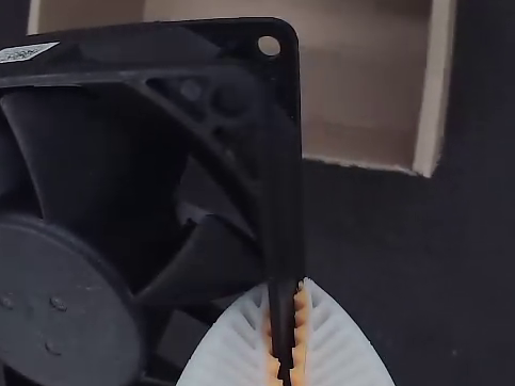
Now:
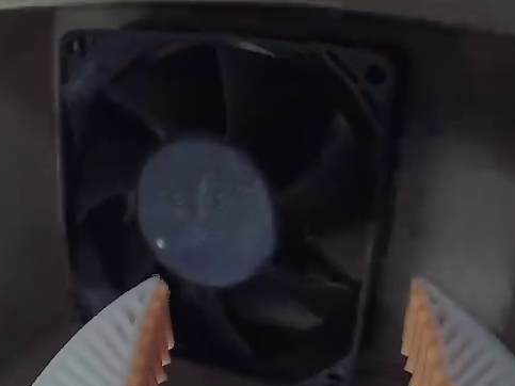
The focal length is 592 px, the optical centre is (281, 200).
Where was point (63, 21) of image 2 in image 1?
out of view
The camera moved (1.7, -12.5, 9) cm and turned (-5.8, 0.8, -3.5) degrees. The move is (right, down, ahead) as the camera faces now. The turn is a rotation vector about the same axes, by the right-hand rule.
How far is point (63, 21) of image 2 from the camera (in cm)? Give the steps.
In image 1: out of view, so can't triangulate
Estimated depth ≈ 18.3 cm
